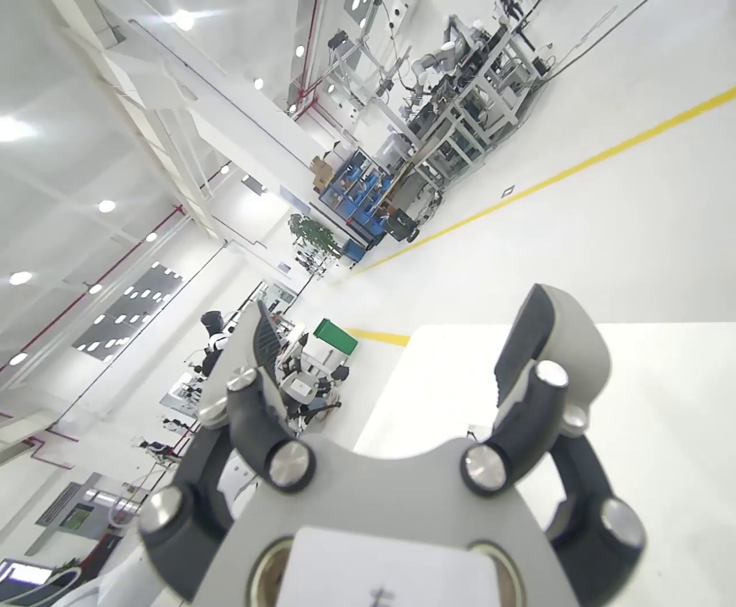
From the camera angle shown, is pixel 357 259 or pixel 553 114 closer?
pixel 553 114

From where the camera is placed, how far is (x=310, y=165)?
170.48 inches

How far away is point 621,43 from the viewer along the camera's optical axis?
232.3 cm

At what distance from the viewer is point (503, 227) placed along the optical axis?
6.751 ft

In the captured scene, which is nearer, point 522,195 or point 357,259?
point 522,195

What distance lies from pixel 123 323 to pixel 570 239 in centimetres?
756.5

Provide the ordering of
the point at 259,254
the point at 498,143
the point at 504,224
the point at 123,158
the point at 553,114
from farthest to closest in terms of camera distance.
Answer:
the point at 259,254, the point at 123,158, the point at 498,143, the point at 553,114, the point at 504,224

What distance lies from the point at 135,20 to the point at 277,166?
210.8cm

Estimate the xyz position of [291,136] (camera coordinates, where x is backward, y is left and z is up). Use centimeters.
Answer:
(-427.8, 165.2, 246.2)

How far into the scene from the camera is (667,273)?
0.97 meters

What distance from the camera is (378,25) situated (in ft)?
13.42

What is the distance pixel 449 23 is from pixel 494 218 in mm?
2935

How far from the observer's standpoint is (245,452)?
64mm

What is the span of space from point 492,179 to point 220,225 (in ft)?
19.20

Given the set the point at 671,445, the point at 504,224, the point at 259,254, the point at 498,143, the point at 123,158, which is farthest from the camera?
the point at 259,254

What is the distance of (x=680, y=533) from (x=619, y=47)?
12.050 ft

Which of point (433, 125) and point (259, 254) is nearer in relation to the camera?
point (433, 125)

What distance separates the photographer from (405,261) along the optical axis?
11.246 feet

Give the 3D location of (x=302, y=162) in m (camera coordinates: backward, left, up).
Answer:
(-4.350, 1.485, 2.056)

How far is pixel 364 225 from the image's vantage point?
15.674ft

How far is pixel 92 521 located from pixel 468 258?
7171 millimetres

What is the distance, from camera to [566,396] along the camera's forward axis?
71 millimetres

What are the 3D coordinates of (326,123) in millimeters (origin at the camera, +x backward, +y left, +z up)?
(-5982, 1490, 3739)
